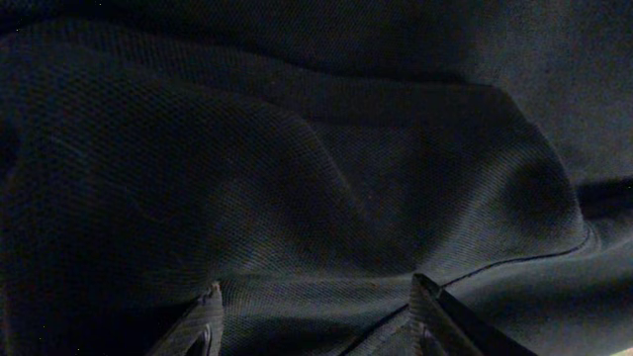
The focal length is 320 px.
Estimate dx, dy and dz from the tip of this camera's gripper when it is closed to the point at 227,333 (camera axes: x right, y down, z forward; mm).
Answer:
(-28, 16, 7)

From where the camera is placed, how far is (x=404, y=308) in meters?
0.123

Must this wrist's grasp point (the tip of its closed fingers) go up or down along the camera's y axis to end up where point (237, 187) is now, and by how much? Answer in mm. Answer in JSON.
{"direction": "up", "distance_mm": 32}

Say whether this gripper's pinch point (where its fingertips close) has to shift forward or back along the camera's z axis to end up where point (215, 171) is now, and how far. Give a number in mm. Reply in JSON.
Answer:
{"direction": "back", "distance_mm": 18}

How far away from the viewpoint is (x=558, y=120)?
13.6 centimetres

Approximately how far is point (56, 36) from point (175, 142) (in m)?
0.029

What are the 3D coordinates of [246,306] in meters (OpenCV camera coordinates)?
(-0.022, 0.039, 0.098)

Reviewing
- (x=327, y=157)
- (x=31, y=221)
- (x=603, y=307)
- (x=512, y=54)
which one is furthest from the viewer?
(x=603, y=307)

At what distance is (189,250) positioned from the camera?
7.7 cm

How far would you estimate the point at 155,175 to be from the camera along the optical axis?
0.237 ft

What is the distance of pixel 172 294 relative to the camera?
78 millimetres

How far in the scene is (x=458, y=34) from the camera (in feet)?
0.338

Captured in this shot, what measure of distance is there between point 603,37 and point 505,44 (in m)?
0.045

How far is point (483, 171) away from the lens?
0.353 ft

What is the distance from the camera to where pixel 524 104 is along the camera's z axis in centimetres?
12.7

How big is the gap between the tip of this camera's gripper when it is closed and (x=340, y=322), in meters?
0.031

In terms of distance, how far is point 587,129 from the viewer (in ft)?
0.466

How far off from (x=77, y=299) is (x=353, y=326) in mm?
89

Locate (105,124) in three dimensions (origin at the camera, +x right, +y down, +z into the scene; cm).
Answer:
(-4.4, -1.1, 6.6)

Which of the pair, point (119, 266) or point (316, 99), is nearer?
point (119, 266)

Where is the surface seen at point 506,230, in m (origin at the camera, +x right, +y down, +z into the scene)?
(0.071, 0.020, 0.120)

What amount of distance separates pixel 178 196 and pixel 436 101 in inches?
3.33

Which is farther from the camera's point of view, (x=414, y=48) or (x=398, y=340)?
(x=398, y=340)

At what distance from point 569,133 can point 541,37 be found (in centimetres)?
5.0

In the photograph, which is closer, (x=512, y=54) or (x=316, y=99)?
(x=316, y=99)

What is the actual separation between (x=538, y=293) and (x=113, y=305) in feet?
0.624

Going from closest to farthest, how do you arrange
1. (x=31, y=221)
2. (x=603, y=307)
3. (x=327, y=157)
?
(x=31, y=221) → (x=327, y=157) → (x=603, y=307)
